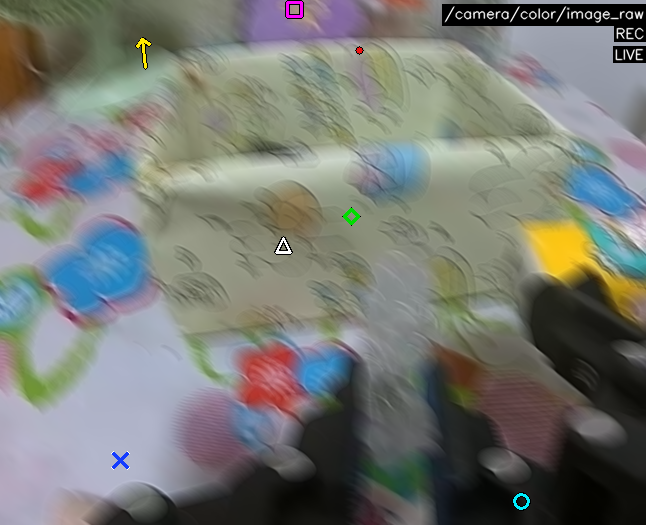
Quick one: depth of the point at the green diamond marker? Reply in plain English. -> The point at the green diamond marker sits about 191 mm away.
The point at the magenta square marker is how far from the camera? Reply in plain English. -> Looks like 472 mm.
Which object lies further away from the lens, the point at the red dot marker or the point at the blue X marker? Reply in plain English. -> The point at the red dot marker is deeper.
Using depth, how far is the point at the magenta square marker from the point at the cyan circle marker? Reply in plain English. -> Roughly 519 mm in a straight line.
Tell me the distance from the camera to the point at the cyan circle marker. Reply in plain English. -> Roughly 63 mm from the viewpoint.
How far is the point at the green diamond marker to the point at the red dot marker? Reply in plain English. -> Around 159 mm, point to point.
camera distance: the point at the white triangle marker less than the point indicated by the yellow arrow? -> Yes.
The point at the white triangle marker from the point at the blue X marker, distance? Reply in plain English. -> About 122 mm apart.
